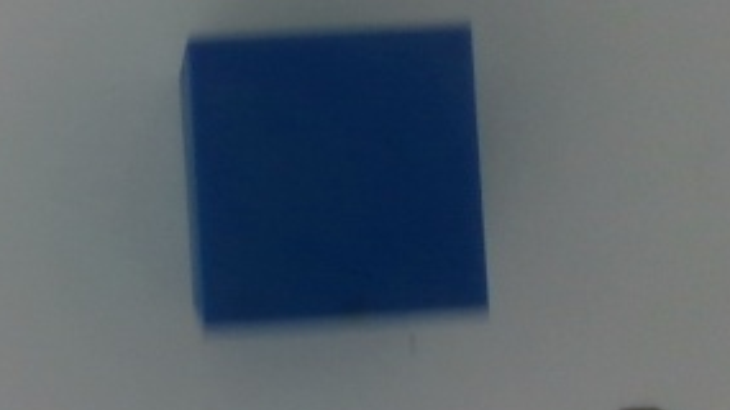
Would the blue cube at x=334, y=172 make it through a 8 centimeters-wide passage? yes
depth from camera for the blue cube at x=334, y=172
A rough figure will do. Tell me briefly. In camera coordinates, the blue cube at x=334, y=172 has a depth of 20 centimeters.
